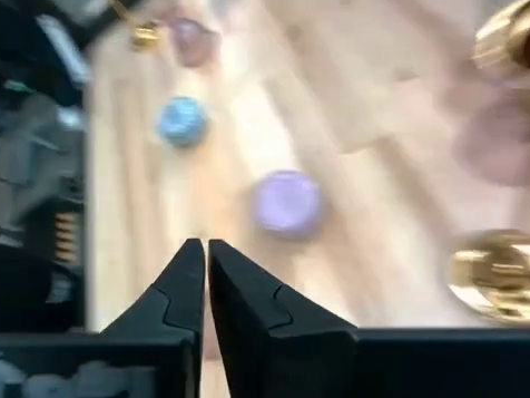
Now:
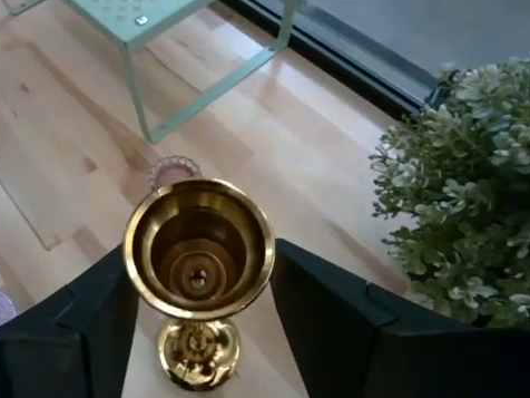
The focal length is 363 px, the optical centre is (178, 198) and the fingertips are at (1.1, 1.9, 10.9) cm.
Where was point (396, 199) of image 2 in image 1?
out of view
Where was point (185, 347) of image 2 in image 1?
[483, 268]
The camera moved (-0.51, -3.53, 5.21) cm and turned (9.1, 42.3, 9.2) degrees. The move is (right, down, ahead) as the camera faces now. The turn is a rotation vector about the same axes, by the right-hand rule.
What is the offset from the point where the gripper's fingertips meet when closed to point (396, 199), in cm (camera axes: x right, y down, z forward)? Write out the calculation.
In image 1: out of view, so can't triangulate
Depth ≈ 20.7 cm
Right of the camera ≈ 12.6 cm
Down from the camera ≈ 0.0 cm
Offset = (right, down, depth) − fingertips = (12.6, 0.0, 20.7) − (1.1, 1.9, 10.9) = (11.5, -1.9, 9.8) cm
Between the fingers? no
